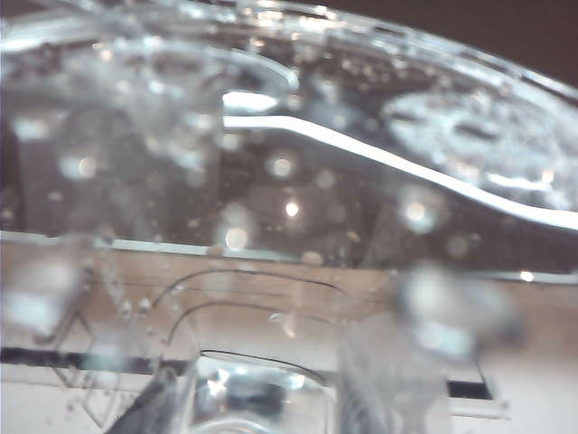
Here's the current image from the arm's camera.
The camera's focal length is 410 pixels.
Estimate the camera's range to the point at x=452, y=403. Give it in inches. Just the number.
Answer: 12.2
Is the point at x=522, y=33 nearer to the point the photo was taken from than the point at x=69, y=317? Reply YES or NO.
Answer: YES
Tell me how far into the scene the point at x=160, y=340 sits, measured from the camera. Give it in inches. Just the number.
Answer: 13.3
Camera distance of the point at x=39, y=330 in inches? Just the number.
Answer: 13.2
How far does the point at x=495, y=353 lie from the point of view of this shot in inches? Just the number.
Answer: 13.9
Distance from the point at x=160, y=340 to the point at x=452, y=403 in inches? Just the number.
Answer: 9.2
